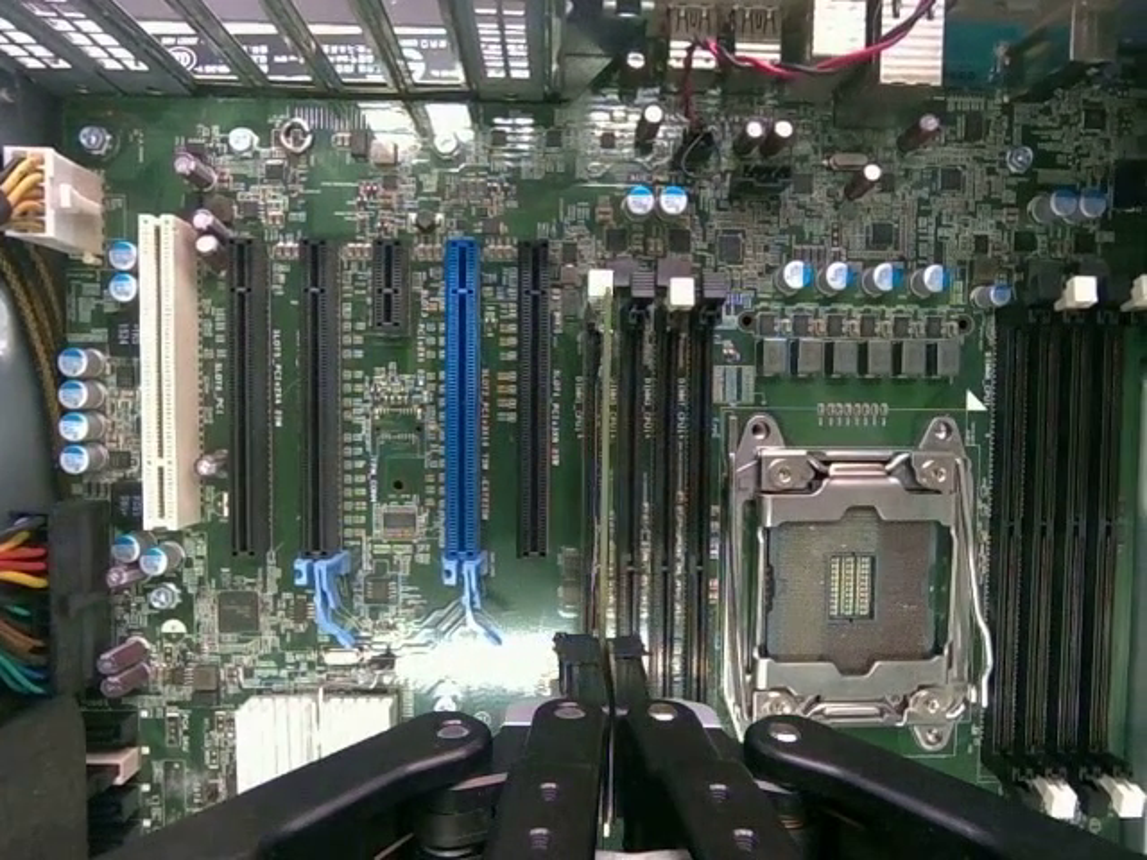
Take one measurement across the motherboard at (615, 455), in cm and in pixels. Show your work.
True size ≈ 31.3 cm
Edge pixels: (68, 463), (1133, 448)
Size in the image = √((1133 - 68)² + (463 - 448)²) = 1065 px
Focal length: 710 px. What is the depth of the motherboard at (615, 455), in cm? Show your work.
Depth = focal length · true size / size in the image = 710 · 31.3 / 1065 = 20.9 cm
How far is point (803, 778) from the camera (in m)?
0.090
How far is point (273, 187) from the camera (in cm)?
20.2
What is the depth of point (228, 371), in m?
0.202
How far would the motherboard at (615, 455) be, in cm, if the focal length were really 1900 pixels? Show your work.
Depth = focal length · true size / size in the image = 1900 · 31.3 / 1065 = 55.8 cm
